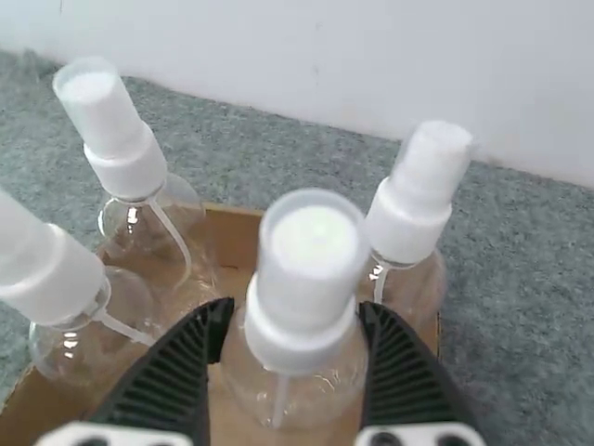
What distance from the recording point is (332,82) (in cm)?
31.9

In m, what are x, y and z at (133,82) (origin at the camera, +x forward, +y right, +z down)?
(0.379, -0.155, -0.128)

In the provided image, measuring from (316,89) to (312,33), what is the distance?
46 millimetres

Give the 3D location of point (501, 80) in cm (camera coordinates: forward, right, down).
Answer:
(27.8, 13.0, -9.5)

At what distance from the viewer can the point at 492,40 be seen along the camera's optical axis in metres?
0.26

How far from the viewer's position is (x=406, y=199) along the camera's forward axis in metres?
0.13

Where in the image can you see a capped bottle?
(306,242)

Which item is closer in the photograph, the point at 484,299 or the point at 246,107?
the point at 484,299

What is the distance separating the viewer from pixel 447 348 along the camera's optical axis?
23.0cm

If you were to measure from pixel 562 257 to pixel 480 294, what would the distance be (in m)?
0.06

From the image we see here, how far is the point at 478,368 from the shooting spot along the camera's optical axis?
22.3cm

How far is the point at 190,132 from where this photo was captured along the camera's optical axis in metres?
0.34

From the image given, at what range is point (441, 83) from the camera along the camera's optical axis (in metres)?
0.29

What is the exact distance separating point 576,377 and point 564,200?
0.424ft

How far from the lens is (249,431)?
20.4 cm

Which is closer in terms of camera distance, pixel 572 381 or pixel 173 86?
pixel 572 381

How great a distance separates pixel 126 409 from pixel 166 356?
0.054 feet

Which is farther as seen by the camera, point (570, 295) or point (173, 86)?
point (173, 86)
